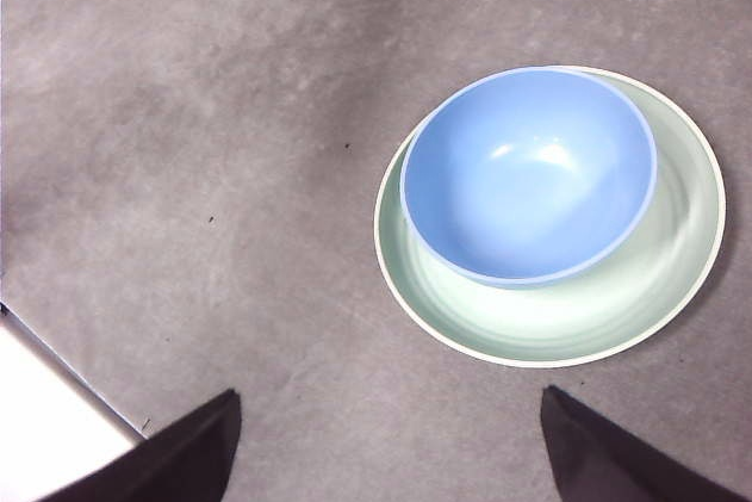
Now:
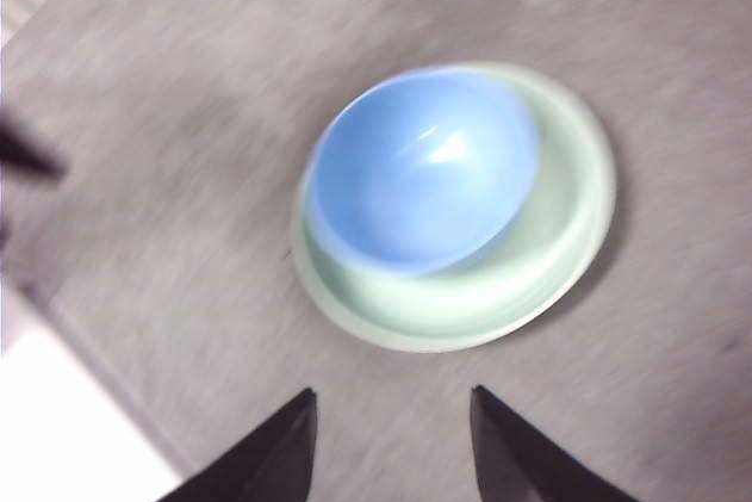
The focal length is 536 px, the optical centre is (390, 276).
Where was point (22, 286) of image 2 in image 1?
out of view
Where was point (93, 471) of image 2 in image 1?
[37, 436]
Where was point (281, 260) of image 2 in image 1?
[205, 230]
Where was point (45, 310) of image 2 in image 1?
out of view
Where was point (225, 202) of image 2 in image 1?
[152, 185]
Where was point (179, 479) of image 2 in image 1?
[117, 431]
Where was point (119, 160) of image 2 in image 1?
[53, 160]
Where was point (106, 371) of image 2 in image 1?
[46, 347]
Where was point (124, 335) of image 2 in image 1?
[62, 313]
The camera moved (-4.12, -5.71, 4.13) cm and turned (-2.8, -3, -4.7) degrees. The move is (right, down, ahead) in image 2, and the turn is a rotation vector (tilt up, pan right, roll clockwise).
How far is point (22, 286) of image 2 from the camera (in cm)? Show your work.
Same point in image 1: out of view, so can't triangulate
Estimated depth ≈ 45.9 cm
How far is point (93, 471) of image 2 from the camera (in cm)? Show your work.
Same point in image 1: (37, 436)
Lens distortion: small
Without the rotation = (37, 436) rotated by (2.8, 3, 4.7) degrees = (70, 376)
Shift in y = 376 - 471 = -95 px
Pixels from centre = 376 - 276 = 100 px
Depth = (focal length × move down - pixels from centre × move ahead) / shift = (536 × (-5.71) - 100 × 4.13) / (-95) = (-3060.56 - 413) / (-95) = -3473.56 / (-95) = 36.6 cm
